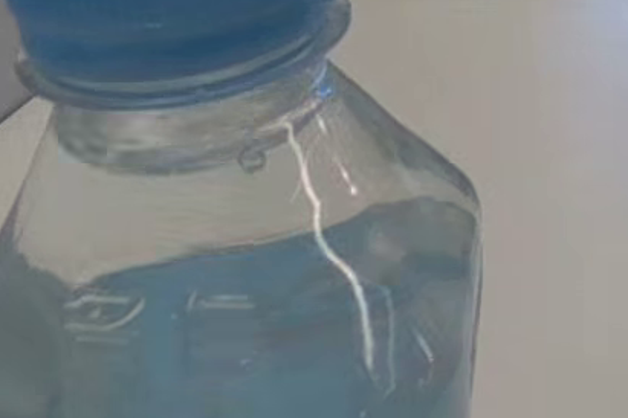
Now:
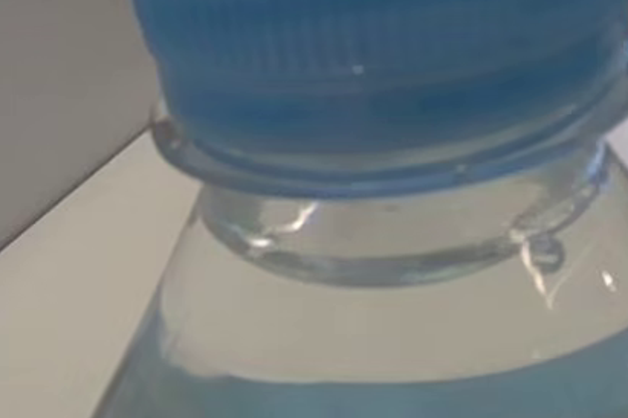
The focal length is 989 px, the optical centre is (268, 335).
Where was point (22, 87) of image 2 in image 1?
out of view
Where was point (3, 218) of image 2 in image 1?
out of view
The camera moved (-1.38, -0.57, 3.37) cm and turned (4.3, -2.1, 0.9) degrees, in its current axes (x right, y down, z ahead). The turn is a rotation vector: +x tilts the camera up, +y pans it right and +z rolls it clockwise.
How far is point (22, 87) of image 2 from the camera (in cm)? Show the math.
In image 1: out of view, so can't triangulate
Depth by eye ≈ 40.7 cm
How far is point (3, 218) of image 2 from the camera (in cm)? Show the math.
In image 1: out of view, so can't triangulate
Depth by eye ≈ 40.6 cm
